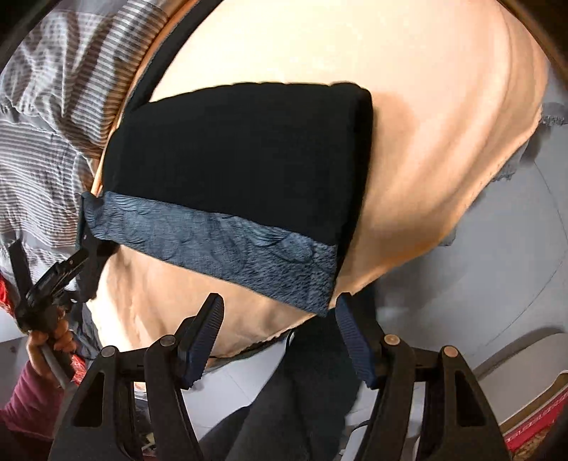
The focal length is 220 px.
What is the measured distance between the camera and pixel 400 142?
10.7 cm

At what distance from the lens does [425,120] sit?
95mm

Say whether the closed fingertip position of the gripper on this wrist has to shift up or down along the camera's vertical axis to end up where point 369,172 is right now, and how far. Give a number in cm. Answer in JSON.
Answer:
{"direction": "up", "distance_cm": 7.5}

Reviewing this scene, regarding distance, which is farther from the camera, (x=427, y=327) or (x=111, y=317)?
(x=427, y=327)

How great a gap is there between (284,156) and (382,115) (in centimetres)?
6.8

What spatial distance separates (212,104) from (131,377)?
0.585 ft

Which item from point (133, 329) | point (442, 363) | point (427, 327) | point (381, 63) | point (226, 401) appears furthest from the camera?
point (226, 401)

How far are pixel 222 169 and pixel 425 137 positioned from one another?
5.33 inches

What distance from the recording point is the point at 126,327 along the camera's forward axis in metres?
0.31

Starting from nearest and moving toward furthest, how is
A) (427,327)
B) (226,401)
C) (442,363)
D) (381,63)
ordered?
1. (442,363)
2. (381,63)
3. (427,327)
4. (226,401)

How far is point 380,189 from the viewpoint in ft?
0.39

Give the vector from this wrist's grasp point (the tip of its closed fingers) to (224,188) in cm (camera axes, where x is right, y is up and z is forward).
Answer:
(-4.1, 7.0, 2.0)

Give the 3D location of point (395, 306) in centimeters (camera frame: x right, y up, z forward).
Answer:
(34.4, -21.0, 56.2)

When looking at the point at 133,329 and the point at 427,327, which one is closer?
the point at 133,329

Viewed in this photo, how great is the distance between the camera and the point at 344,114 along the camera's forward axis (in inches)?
4.14

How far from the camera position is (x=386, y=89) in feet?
0.34

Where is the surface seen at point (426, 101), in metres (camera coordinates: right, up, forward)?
(0.090, 0.083, 0.092)

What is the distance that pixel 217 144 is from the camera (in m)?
0.14

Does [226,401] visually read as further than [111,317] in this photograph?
Yes

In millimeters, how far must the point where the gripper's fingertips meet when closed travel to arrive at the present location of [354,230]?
60

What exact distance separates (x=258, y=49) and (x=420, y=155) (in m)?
0.16

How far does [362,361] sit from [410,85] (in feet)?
0.51

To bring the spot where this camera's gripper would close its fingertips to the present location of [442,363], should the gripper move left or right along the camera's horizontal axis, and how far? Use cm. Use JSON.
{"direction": "right", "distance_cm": 5.9}

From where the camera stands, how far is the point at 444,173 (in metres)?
0.10

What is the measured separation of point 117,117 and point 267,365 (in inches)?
37.50

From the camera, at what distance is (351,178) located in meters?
0.11

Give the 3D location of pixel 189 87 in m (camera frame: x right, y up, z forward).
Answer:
(-0.095, 0.157, 0.175)
